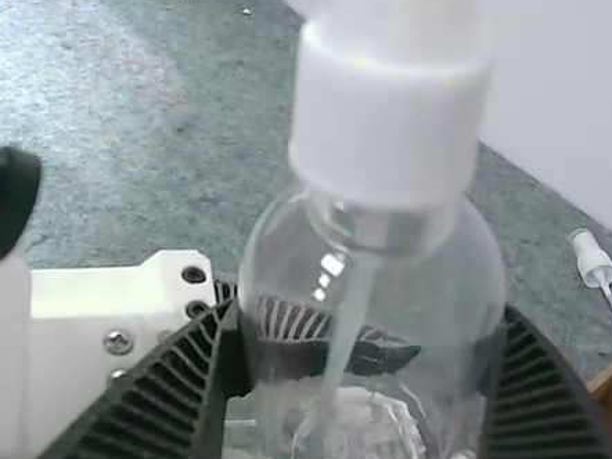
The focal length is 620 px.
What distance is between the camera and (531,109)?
513 mm

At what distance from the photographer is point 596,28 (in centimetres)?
44.6

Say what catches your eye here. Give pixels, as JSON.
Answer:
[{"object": "clear bottle", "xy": [366, 274]}]

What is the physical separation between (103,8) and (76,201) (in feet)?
0.837

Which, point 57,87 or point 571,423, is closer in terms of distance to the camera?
point 571,423

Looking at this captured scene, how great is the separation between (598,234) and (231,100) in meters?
0.327

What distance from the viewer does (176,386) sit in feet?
0.326

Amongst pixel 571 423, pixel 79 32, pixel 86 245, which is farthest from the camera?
pixel 79 32

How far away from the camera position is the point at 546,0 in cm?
46.4

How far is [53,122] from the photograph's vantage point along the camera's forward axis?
0.483 m

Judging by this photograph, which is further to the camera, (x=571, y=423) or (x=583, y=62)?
(x=583, y=62)

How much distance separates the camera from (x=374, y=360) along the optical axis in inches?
3.97

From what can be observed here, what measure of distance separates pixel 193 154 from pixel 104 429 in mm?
408

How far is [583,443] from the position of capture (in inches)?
3.30

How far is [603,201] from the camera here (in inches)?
19.81

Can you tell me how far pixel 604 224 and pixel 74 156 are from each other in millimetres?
422

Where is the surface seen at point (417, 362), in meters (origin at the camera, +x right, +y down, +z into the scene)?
(0.018, 0.021, 0.101)

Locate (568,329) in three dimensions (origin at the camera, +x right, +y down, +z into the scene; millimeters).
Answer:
(178, 68, 421)
